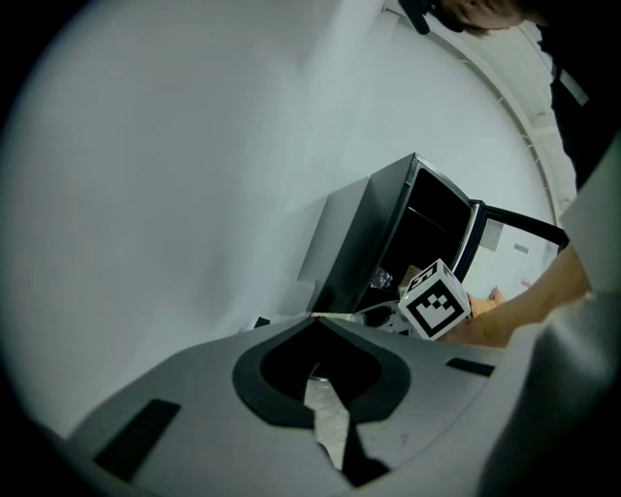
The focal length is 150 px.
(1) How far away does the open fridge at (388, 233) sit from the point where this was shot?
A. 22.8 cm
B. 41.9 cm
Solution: B. 41.9 cm
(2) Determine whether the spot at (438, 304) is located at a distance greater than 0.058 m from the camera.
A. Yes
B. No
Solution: A. Yes
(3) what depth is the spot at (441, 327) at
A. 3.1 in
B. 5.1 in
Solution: B. 5.1 in
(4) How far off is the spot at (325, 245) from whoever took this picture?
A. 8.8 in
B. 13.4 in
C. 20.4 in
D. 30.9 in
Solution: D. 30.9 in
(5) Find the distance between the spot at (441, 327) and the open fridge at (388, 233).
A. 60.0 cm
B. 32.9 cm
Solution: B. 32.9 cm
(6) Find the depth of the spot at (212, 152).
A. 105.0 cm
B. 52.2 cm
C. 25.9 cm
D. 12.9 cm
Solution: D. 12.9 cm
